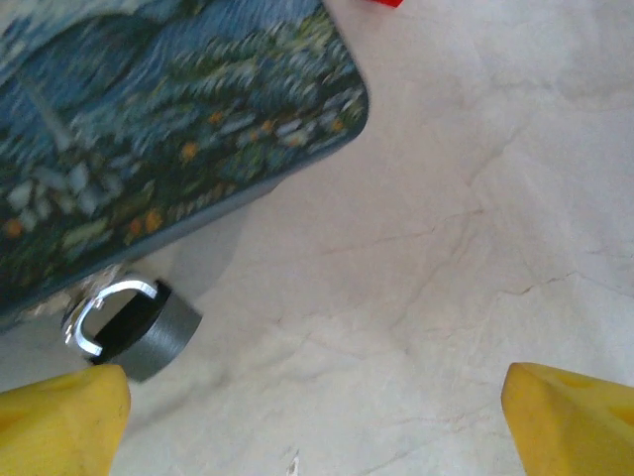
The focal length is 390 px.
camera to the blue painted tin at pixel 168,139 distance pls 0.083 m
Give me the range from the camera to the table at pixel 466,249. 0.208 m
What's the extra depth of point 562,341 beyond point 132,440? 0.090 m
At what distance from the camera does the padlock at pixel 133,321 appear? 0.122 m
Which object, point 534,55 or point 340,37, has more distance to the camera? point 534,55
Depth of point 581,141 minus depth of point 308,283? 0.087 m
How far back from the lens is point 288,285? 0.168 m
